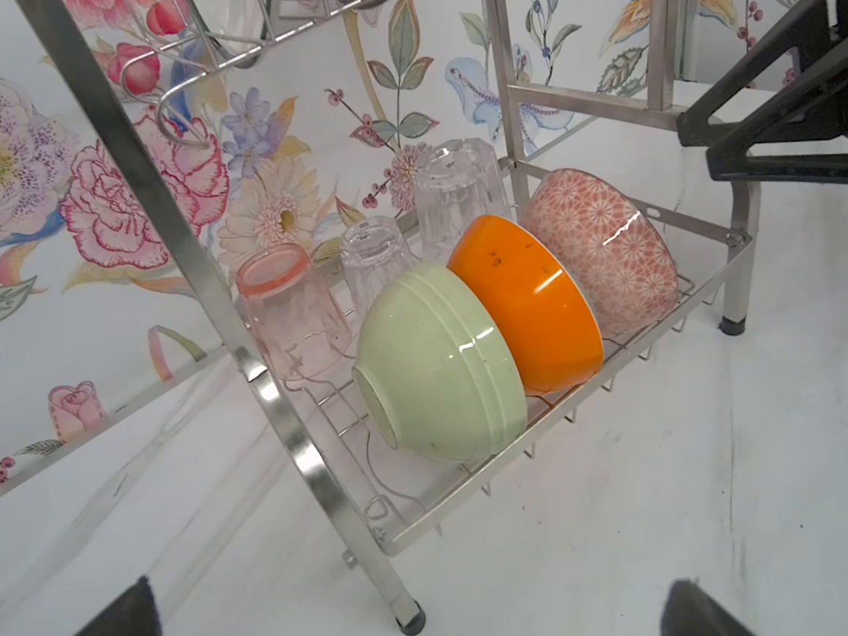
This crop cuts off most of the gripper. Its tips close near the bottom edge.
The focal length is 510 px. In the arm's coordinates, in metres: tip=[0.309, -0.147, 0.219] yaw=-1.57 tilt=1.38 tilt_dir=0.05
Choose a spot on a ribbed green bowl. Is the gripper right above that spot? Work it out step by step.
Ribbed green bowl: pixel (439, 367)
Spot straight below the gripper: below the image
Gap right in the image ≈ -0.004 m
Gap up in the image ≈ 0.148 m
Image right, in the arm's axes = (cos(yaw), sin(yaw)) = (cos(-1.57), sin(-1.57)) = (0.001, -1.000)
Image up, in the arm's axes = (-sin(yaw), cos(yaw)) = (1.000, 0.001)
Move = gap right × image right + gap up × image up = -0.004 × (0.001, -1.000) + 0.148 × (1.000, 0.001) = (0.148, 0.004) m
Goal = tip + move = (0.309, -0.147) + (0.148, 0.004) = (0.457, -0.143) m
Distance to move = √(0.148² + 0.004²) = 0.148 m
Lined up (within 0.02 m)? 0.148 ≥ 0.02, so no
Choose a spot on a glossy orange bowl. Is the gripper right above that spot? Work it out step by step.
Glossy orange bowl: pixel (529, 304)
Spot straight below the gripper: below the image
Gap right in the image ≈ 0.047 m
Gap up in the image ≈ 0.181 m
Image right, in the arm's axes = (cos(yaw), sin(yaw)) = (cos(-1.57), sin(-1.57)) = (0.001, -1.000)
Image up, in the arm's axes = (-sin(yaw), cos(yaw)) = (1.000, 0.001)
Move = gap right × image right + gap up × image up = 0.047 × (0.001, -1.000) + 0.181 × (1.000, 0.001) = (0.181, -0.047) m
Goal = tip + move = (0.309, -0.147) + (0.181, -0.047) = (0.490, -0.194) m
Distance to move = √(0.181² + (-0.047)²) = 0.187 m
Lined up (within 0.02 m)? 0.187 ≥ 0.02, so no
